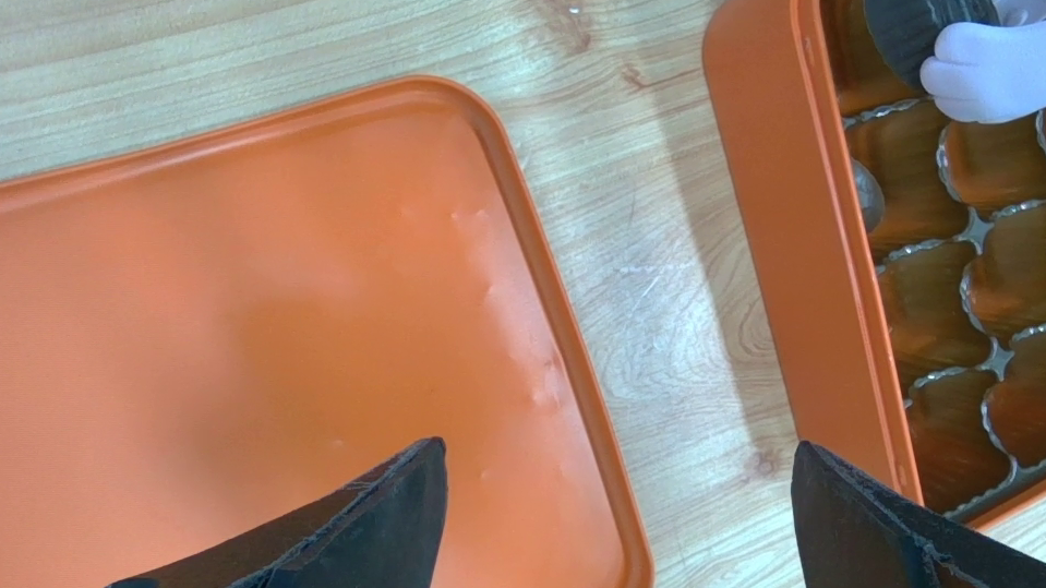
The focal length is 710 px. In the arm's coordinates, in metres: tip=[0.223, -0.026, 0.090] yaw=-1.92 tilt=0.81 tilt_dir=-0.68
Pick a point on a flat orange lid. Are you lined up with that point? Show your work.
Flat orange lid: pixel (211, 336)
Where the gripper would land if lowered straight down: (536, 403)
Gap right in the image ≈ -0.091 m
Gap up in the image ≈ 0.023 m
Image right, in the arm's axes = (cos(yaw), sin(yaw)) = (cos(-1.92), sin(-1.92)) = (-0.342, -0.940)
Image up, in the arm's axes = (-sin(yaw), cos(yaw)) = (0.940, -0.342)
Move = gap right * image right + gap up * image up = -0.091 * (-0.342, -0.940) + 0.023 * (0.940, -0.342) = (0.053, 0.078) m
Goal = tip + move = (0.223, -0.026) + (0.053, 0.078) = (0.276, 0.052) m
Length of the move = sqrt(0.053^2 + 0.078^2) = 0.094 m
Lined up (within 0.02 m)? 0.094 >= 0.02, so no
